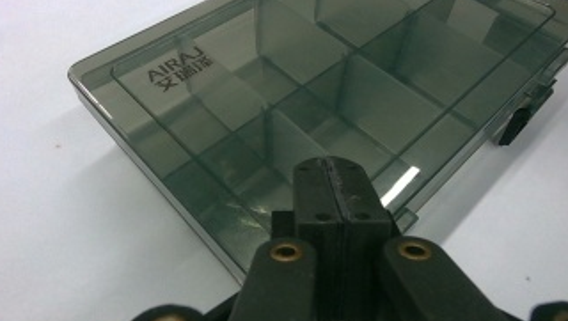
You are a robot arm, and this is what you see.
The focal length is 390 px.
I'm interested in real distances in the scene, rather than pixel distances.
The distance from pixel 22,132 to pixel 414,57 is 8 inches.
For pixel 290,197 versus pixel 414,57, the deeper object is pixel 414,57.
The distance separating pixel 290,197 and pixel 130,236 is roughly 3 inches.
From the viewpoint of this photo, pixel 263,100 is 6 inches away.
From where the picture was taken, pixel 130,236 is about 7 inches away.
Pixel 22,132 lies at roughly 8 inches from the camera.
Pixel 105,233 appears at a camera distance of 7 inches.
